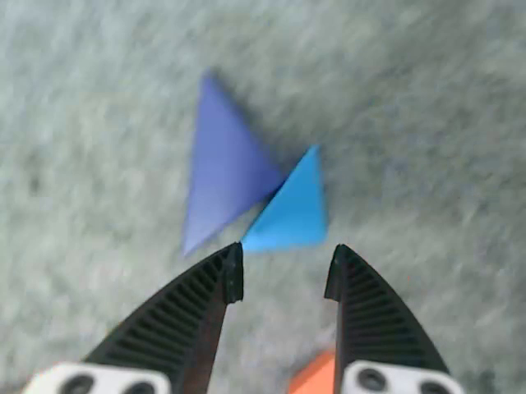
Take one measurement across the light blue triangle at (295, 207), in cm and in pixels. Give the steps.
Actual span ≈ 2.3 cm
Edge pixels: (276, 193), (326, 231)
Span in the image = √((326 - 276)² + (231 - 193)²) = 63 px
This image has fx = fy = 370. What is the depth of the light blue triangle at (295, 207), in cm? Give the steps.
Distance = focal length × actual span / span in the image = 370 × 2.3 / 63 = 13.5 cm
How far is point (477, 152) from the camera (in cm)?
13.5
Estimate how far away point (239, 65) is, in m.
0.138
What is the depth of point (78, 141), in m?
0.148
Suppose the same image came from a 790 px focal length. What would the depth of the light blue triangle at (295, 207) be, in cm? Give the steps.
Distance = focal length × actual span / span in the image = 790 × 2.3 / 63 = 28.8 cm
